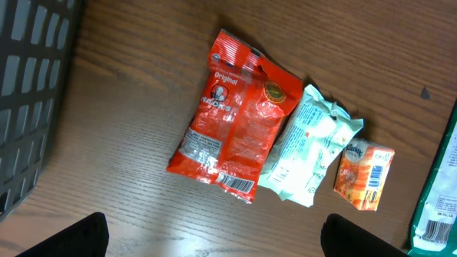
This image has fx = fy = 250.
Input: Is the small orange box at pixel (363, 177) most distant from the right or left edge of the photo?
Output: left
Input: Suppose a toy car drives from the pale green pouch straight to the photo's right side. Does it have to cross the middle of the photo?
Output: no
